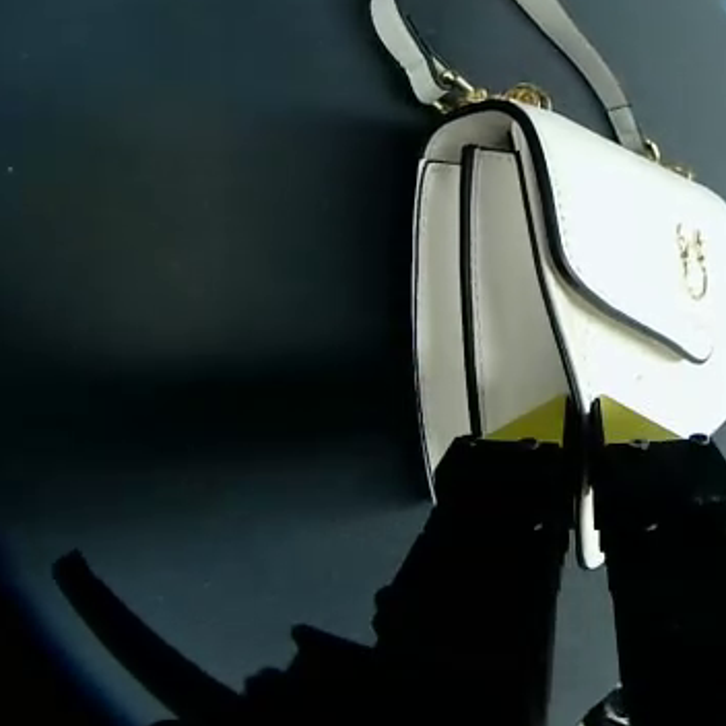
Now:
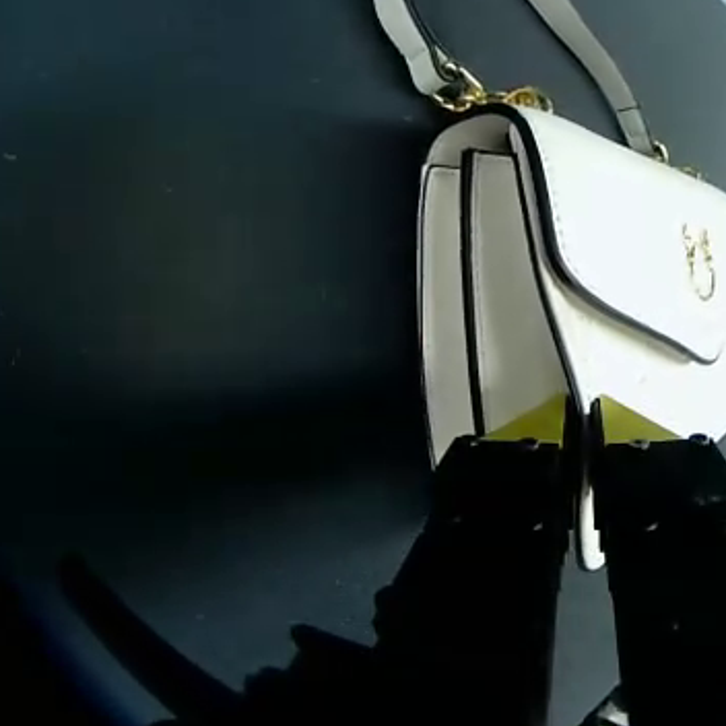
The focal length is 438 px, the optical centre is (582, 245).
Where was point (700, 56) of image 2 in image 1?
out of view
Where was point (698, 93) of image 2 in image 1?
out of view
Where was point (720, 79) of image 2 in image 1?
out of view
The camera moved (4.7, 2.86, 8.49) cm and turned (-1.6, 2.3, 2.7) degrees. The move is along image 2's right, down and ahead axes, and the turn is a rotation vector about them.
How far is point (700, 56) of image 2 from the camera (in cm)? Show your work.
In image 1: out of view, so can't triangulate
Depth ≈ 41.5 cm
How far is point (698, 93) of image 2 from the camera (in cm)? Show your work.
In image 1: out of view, so can't triangulate
Depth ≈ 38.7 cm
